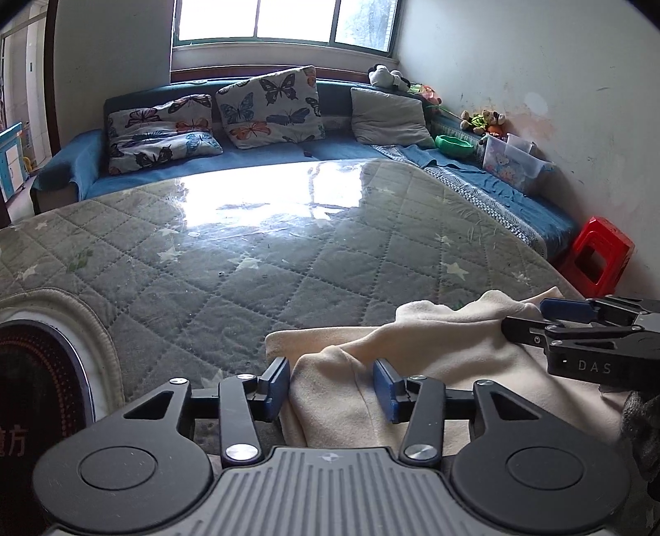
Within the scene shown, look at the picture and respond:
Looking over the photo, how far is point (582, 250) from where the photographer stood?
1.145 m

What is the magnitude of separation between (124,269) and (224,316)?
11.5 centimetres

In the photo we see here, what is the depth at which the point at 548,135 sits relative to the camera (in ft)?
4.412

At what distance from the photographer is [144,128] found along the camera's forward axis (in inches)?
47.15

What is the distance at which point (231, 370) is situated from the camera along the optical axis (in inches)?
6.90

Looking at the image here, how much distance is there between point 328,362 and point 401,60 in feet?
9.991

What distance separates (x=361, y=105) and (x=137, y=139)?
137.3 centimetres

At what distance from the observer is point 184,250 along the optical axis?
0.842ft

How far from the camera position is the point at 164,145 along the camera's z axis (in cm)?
118.9

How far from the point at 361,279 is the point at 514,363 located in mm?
140

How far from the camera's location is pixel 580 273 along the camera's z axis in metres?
1.165

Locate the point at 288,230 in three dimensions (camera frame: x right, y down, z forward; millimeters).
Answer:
(-41, -60, 299)

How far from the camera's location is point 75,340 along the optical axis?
0.549ft

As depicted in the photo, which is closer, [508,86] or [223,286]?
[223,286]

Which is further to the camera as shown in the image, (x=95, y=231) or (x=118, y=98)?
(x=118, y=98)

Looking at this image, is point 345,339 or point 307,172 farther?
point 307,172

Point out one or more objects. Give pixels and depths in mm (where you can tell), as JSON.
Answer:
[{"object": "cream garment", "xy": [412, 363], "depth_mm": 166}, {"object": "quilted table cover", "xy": [288, 264], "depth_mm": 259}, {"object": "red plastic stool", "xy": [597, 256]}, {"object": "dark round inset", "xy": [37, 396]}]

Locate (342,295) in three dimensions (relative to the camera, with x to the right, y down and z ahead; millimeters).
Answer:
(10, 4, 238)
